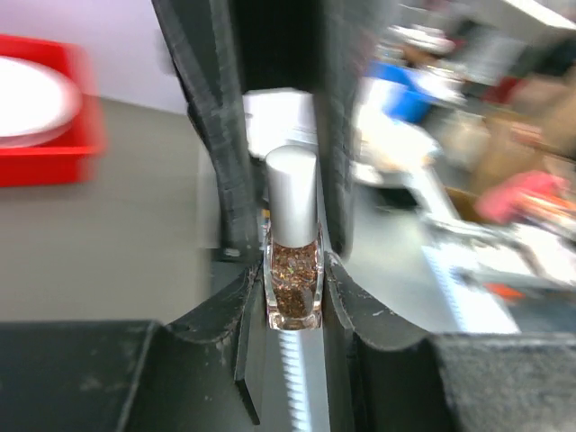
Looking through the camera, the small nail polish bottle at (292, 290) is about five inches away.
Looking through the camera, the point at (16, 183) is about nineteen inches away.
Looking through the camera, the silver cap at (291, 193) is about four inches away.
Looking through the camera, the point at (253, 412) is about four inches away.
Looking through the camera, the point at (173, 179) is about twenty-four inches away.
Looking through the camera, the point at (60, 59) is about twenty-five inches away.
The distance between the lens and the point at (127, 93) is twenty-eight inches.
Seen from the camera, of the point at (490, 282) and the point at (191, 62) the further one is the point at (490, 282).
